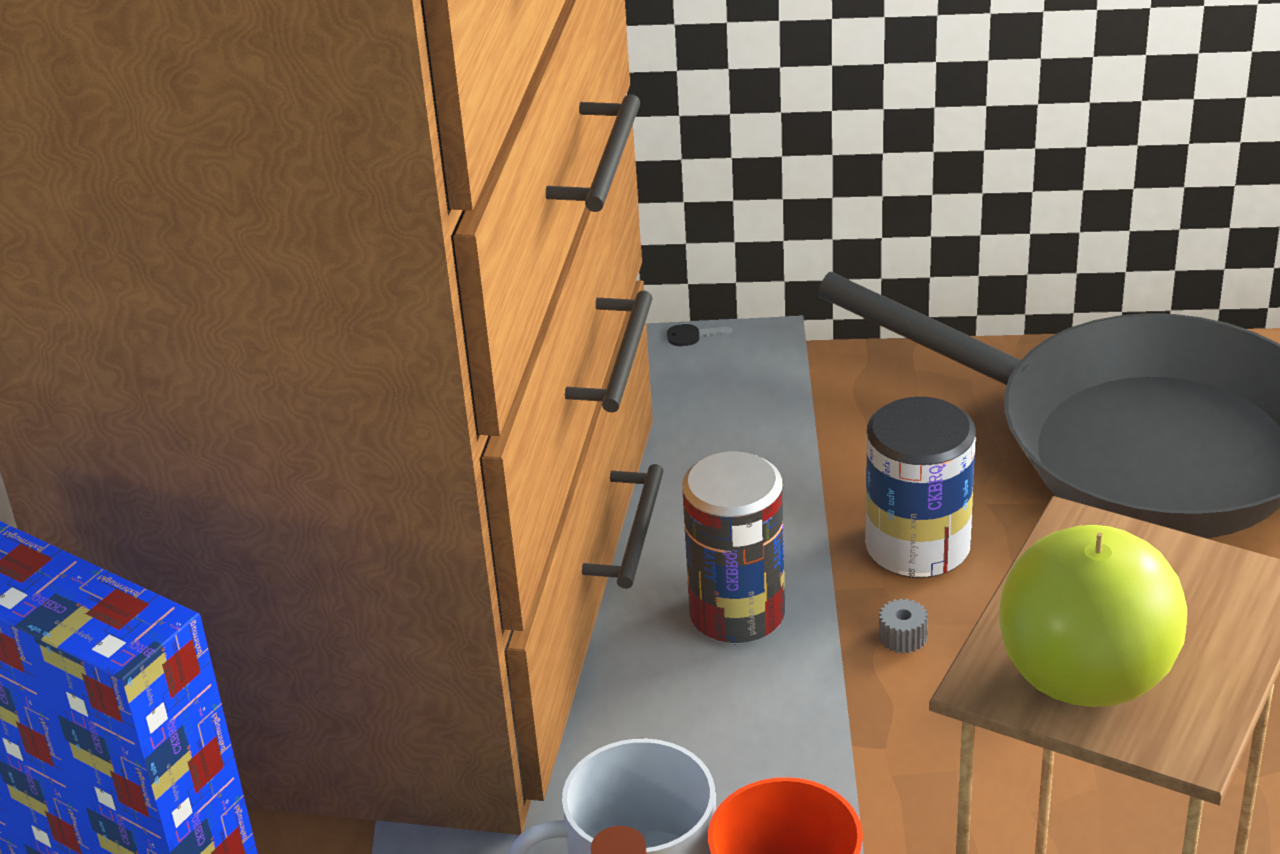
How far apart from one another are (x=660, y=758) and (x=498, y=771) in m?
0.101

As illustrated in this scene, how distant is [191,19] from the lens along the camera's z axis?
3.500 feet

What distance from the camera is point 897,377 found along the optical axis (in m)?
1.747

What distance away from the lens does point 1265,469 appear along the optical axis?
64.05 inches

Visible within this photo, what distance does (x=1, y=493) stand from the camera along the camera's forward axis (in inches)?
74.10

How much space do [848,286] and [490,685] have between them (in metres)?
0.547

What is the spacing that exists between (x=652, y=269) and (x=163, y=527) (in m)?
0.796

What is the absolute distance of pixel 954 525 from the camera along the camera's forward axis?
153.5 cm

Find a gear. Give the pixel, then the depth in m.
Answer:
(903, 626), 1.493 m

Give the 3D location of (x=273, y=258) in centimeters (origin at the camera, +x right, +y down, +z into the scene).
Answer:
(-18.9, -8.7, 114.7)

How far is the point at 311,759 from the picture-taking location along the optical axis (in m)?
1.384

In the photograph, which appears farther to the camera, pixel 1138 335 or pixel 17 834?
pixel 1138 335

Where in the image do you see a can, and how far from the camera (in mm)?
(734, 547), 1458 mm

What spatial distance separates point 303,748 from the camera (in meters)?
1.379

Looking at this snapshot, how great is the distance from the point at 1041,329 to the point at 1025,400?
368 millimetres

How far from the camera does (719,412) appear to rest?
5.652ft

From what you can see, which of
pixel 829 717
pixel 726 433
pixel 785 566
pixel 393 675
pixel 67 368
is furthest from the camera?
pixel 726 433

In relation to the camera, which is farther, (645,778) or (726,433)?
(726,433)

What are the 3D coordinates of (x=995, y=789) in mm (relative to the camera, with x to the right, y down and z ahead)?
(224, 228, 1401)
